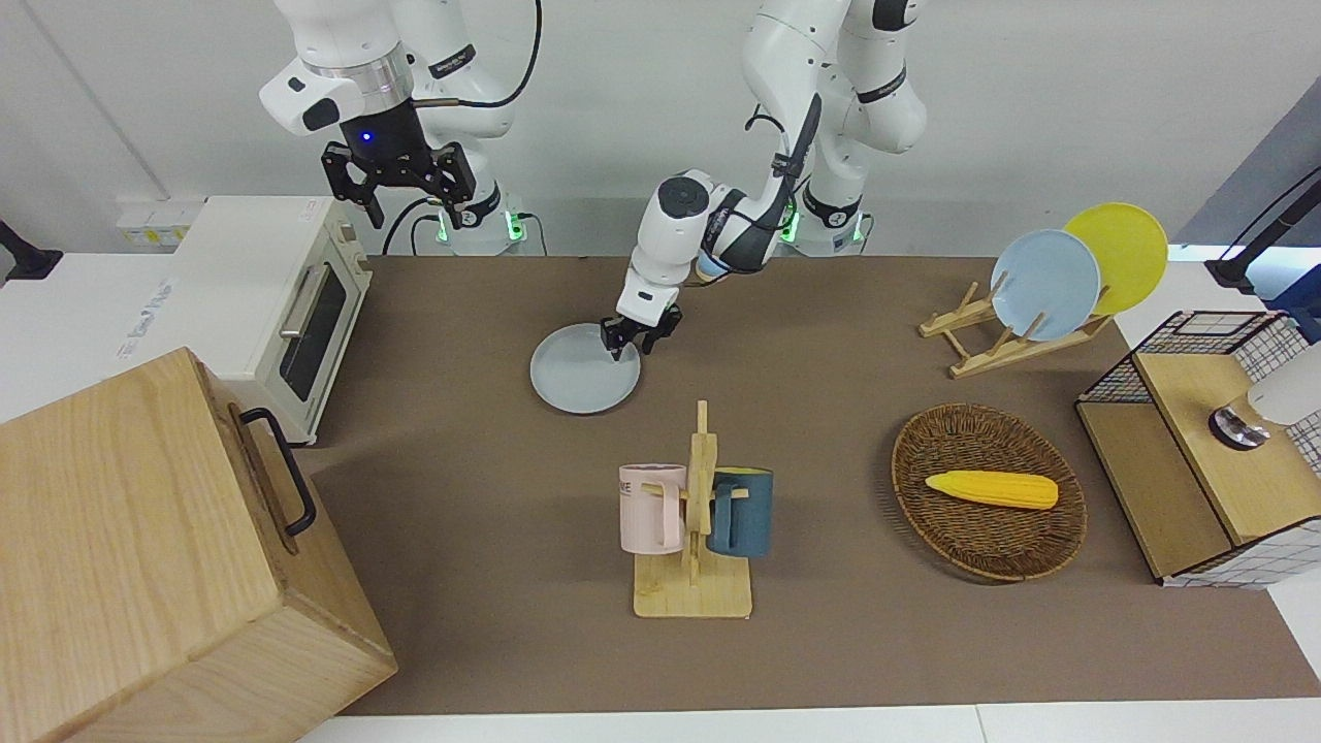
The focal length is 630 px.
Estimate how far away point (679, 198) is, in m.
0.826
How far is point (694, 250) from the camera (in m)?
0.869
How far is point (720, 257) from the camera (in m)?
0.924
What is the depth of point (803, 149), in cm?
86.1
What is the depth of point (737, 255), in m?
0.901
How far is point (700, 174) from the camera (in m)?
0.910
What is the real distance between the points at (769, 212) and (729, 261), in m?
0.089
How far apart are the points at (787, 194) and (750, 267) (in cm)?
11.4
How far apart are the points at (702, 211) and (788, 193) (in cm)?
14.2
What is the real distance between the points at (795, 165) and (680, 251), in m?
0.198
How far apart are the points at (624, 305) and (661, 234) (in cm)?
12.0
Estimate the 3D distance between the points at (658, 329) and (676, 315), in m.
0.050
